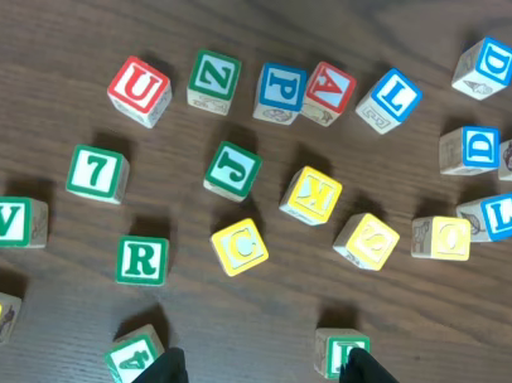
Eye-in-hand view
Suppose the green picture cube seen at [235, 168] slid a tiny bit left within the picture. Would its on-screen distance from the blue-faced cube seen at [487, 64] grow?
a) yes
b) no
a)

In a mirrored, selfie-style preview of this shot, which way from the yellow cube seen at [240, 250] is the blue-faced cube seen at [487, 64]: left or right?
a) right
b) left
b)

